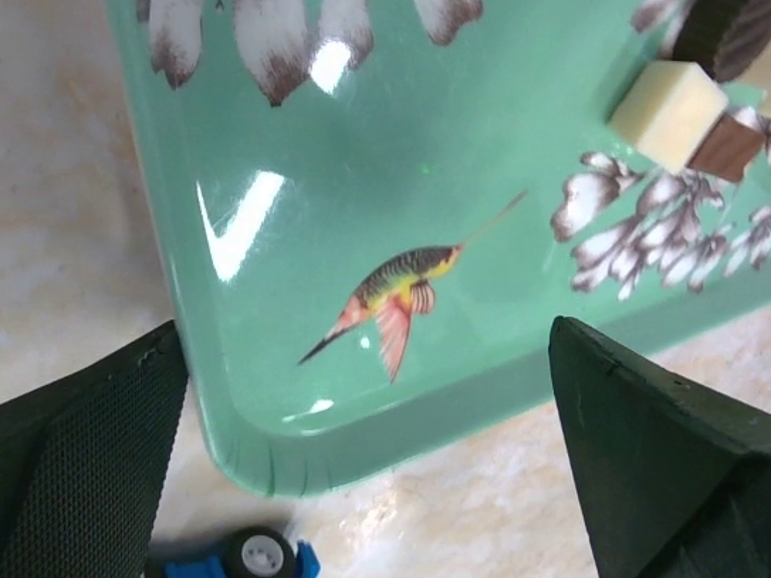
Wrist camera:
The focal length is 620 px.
What lateral offset do the fingertips have to make up to be aligned with the blue toy car? Tell me briefly. Something like 4.3 centimeters to the left.
Do I correct left or right to get aligned with the cream cube? Tell me briefly. My answer: right.
In the approach direction, what's the distance between the fingertips and the cream cube? Tell me briefly. 6.0 centimeters forward.
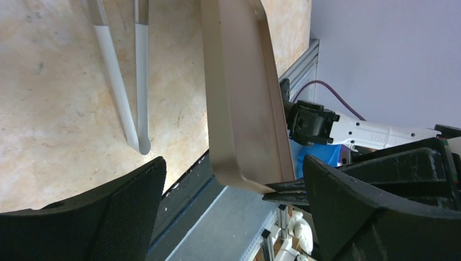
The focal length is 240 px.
What lateral offset do the fingertips have to make up to be aligned with the tweezers at 138,82? Tell me briefly. Something like 10.8 centimeters to the left.
In the approach direction, what's the distance between the fingertips and the tweezers at 138,82? Tell me briefly. 13.1 centimeters forward.
